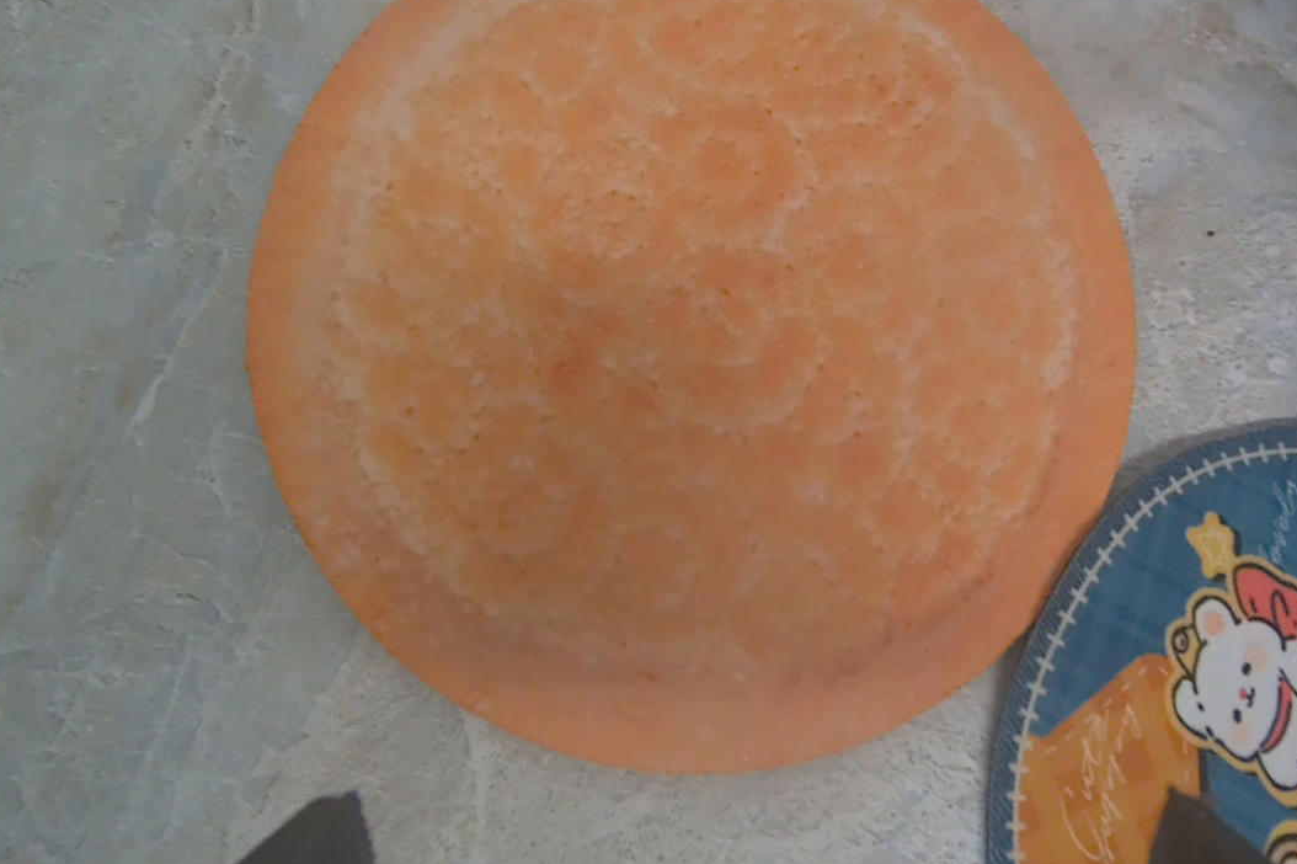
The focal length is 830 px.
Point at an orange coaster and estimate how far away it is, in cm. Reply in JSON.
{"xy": [690, 345], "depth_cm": 18.8}
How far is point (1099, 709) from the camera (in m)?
0.183
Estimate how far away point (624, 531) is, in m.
0.178
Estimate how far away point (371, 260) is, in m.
0.187
